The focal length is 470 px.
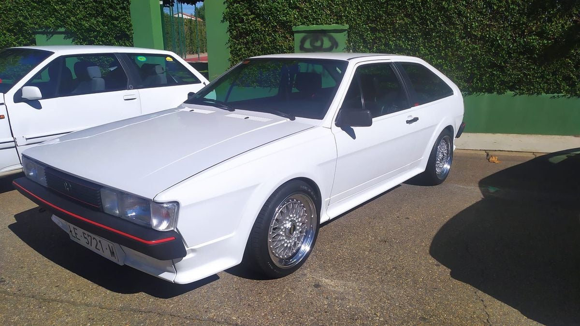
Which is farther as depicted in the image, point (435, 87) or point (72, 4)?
point (72, 4)

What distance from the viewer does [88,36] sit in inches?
423

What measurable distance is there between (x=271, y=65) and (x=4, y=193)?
3278 mm

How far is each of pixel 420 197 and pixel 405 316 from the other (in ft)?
7.85

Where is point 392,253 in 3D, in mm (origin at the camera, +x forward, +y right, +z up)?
(3850, 838, -741)

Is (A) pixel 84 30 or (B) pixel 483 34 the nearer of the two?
(B) pixel 483 34

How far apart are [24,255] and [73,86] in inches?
95.7

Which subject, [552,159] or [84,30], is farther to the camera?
[84,30]

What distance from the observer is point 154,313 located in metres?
2.97

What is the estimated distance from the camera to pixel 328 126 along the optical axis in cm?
366

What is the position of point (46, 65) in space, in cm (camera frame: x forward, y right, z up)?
(523, -271, 108)

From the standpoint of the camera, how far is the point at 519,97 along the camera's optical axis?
7844 millimetres

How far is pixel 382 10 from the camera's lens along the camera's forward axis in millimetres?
8070

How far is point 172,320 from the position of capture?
2.90 meters

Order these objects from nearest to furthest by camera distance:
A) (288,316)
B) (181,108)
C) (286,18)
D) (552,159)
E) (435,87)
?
(288,316), (181,108), (435,87), (552,159), (286,18)

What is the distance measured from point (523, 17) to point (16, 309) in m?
7.71

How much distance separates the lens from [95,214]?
9.42ft

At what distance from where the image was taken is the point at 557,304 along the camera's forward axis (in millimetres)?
3121

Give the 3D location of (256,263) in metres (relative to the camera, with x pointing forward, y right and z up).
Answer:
(3.17, -0.22, -0.68)

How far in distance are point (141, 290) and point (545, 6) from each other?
723 centimetres

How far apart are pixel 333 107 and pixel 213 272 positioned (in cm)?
166

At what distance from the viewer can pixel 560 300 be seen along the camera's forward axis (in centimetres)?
317

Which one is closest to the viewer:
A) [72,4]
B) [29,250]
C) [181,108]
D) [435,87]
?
[29,250]
